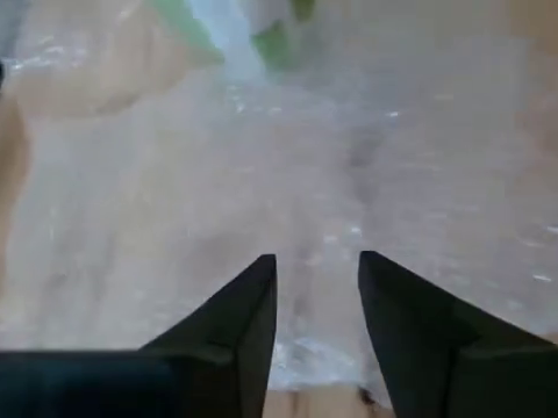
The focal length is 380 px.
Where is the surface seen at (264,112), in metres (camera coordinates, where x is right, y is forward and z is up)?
(-0.008, 0.209, 0.054)

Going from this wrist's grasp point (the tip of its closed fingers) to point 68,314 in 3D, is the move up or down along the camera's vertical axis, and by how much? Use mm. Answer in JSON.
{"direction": "down", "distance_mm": 36}

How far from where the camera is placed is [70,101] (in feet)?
0.866

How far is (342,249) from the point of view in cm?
16.6

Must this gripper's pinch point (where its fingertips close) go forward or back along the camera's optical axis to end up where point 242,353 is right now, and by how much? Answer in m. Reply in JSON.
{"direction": "back", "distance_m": 0.051}

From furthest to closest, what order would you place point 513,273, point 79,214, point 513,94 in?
point 79,214
point 513,94
point 513,273

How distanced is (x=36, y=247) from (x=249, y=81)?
15.8cm

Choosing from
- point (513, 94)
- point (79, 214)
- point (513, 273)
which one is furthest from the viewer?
point (79, 214)

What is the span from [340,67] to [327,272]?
11.4cm

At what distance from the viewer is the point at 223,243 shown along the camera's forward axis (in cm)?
18.5

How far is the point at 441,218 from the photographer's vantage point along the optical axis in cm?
15.9

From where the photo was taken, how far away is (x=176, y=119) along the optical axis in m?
0.227

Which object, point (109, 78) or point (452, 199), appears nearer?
point (452, 199)

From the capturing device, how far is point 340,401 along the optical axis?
143 millimetres

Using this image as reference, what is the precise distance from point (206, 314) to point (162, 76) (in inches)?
8.51

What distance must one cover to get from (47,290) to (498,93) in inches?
9.91

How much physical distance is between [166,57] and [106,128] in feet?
0.203

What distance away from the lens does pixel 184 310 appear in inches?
6.98

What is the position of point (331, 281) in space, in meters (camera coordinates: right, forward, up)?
(0.023, 0.162, -0.031)

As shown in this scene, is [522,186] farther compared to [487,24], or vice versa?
[487,24]

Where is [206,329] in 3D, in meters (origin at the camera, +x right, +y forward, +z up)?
(-0.012, 0.063, -0.020)

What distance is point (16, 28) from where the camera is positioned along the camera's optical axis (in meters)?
0.322

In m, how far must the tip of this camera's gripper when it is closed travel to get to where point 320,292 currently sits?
0.056

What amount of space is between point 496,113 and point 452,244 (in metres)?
0.067

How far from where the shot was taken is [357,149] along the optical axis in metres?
0.183

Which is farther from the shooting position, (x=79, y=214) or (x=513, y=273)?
(x=79, y=214)

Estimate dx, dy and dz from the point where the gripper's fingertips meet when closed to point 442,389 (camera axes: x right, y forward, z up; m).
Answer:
(0.014, -0.049, -0.011)
